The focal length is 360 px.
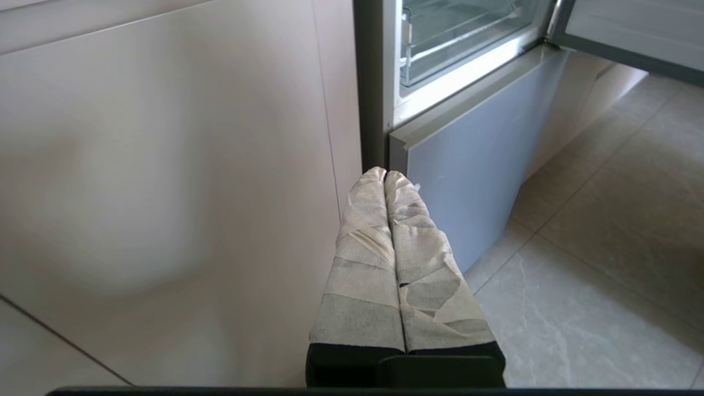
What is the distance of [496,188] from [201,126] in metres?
0.862

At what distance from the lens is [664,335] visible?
3.700ft

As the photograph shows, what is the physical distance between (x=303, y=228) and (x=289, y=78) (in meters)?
0.293

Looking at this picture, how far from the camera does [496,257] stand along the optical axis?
4.501 feet

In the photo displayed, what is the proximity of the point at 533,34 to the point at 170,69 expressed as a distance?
814mm

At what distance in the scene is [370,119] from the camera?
2.150 ft

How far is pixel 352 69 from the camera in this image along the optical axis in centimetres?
55.3

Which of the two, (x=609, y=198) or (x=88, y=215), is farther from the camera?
(x=609, y=198)

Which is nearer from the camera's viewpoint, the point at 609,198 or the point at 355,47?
the point at 355,47

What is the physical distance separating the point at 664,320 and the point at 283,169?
4.439 ft

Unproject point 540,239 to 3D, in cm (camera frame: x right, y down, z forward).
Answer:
(76.1, 16.1, 141.9)

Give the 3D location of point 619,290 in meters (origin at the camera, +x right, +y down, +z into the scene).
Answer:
(0.949, 0.320, 1.245)

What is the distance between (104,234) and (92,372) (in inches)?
9.88

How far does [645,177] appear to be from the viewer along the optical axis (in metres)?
1.623

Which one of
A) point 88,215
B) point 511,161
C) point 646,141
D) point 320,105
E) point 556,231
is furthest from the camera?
point 646,141

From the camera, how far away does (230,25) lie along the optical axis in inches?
15.69

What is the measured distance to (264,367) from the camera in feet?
2.853

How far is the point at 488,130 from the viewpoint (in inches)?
31.43

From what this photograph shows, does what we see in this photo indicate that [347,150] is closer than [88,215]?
No

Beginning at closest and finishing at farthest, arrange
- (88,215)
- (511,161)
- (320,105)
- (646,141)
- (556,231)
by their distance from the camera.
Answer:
(88,215), (320,105), (511,161), (556,231), (646,141)

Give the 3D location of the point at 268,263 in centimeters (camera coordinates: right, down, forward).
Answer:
(-14.9, 12.0, 67.1)

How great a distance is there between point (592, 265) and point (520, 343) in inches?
17.77

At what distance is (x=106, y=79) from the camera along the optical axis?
351mm
